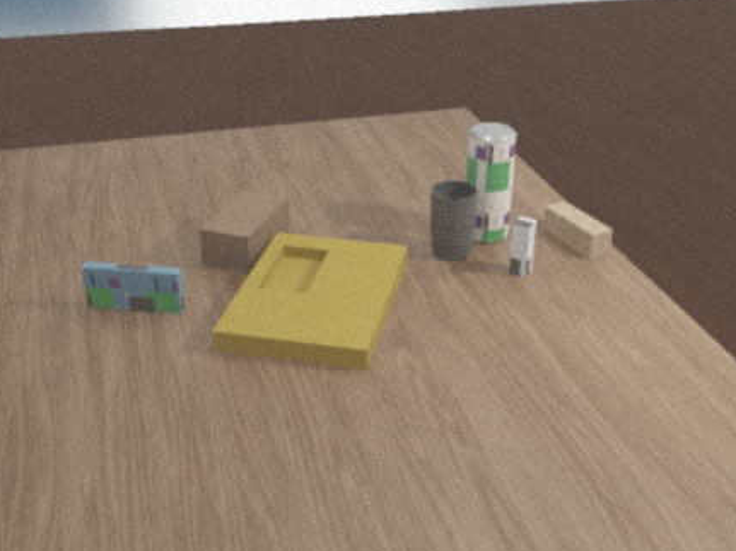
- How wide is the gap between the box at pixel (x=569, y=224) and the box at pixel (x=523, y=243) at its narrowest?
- 7.4 centimetres.
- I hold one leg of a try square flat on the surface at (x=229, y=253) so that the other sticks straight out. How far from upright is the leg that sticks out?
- 90°.
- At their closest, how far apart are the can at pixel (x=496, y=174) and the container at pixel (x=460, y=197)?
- 0.9 centimetres.
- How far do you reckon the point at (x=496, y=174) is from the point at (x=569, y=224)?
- 11.0 centimetres.
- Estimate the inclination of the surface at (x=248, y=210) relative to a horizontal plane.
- 0°.
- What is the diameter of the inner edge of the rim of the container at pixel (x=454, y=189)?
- 4.9 centimetres.
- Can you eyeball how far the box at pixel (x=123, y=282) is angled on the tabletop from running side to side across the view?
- 8°.
